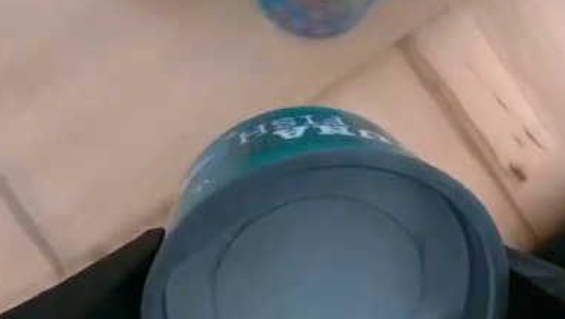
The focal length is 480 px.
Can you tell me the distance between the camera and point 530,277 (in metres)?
0.079

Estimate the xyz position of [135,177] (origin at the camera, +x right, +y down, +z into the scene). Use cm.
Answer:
(-7.0, 0.8, 22.4)

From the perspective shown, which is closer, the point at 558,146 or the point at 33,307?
the point at 33,307

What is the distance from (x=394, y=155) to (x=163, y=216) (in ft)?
0.564

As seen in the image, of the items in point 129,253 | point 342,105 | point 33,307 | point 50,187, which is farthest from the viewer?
point 342,105

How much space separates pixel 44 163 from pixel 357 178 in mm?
185

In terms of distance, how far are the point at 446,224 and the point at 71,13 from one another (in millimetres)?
208

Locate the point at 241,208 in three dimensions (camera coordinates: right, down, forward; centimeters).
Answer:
(-0.7, 0.8, 7.8)

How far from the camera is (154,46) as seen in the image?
23.1 centimetres

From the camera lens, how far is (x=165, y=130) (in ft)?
0.749

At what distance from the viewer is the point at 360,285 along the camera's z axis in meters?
0.089

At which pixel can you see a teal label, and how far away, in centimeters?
[303, 133], 8.4 centimeters

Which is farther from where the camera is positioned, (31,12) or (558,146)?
(558,146)

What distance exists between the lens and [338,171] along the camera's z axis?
0.078 m

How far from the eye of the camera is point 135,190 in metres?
0.224

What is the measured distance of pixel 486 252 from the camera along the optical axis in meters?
0.084

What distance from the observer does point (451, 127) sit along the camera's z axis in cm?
30.2

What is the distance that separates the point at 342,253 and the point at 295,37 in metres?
0.175
